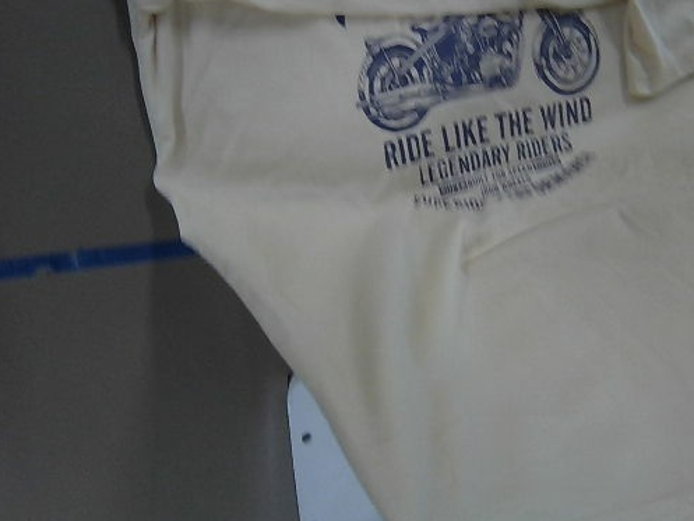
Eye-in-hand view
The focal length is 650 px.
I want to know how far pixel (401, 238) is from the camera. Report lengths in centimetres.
36.3 centimetres

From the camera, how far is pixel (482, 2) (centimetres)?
38.8 centimetres

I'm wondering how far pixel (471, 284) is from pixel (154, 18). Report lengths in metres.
0.224 metres

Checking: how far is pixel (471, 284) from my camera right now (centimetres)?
37.1 centimetres

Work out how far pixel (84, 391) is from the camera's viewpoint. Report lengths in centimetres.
36.5 centimetres

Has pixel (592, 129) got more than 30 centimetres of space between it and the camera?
yes

